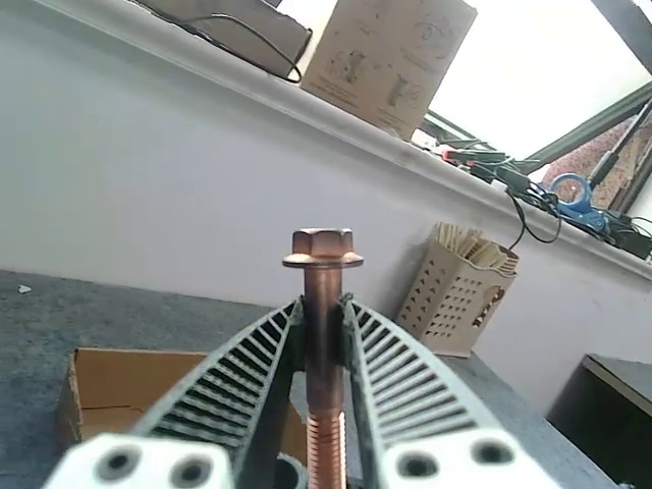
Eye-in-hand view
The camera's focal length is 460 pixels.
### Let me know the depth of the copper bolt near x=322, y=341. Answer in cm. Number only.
12.7

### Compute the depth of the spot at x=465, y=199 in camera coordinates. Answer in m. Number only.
0.665

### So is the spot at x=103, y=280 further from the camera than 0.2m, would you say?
Yep

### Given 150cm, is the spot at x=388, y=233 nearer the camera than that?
Yep

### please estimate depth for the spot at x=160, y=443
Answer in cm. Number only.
7.7

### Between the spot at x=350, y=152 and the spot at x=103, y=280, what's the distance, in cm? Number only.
30.2

